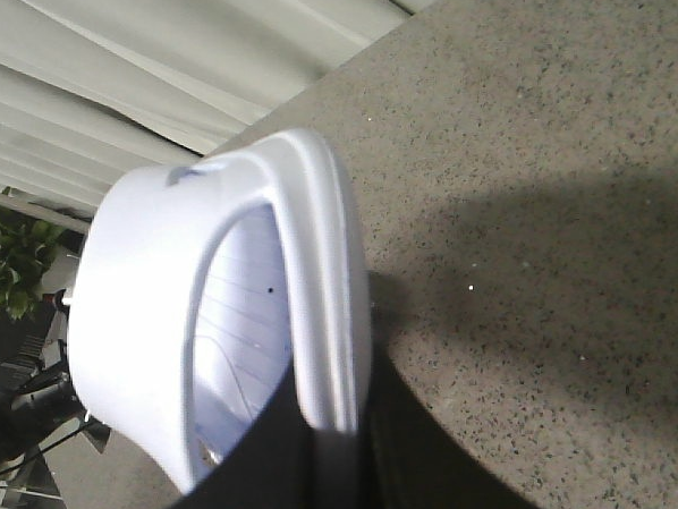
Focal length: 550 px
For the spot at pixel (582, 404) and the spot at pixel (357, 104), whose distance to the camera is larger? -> The spot at pixel (357, 104).
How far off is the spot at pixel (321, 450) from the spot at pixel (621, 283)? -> 8.8 inches.
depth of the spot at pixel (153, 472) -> 26.4 inches.
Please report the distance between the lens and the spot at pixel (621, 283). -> 10.2 inches.
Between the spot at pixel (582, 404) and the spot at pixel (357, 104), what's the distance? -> 15.0 inches.
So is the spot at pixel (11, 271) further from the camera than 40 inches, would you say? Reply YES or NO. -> YES.
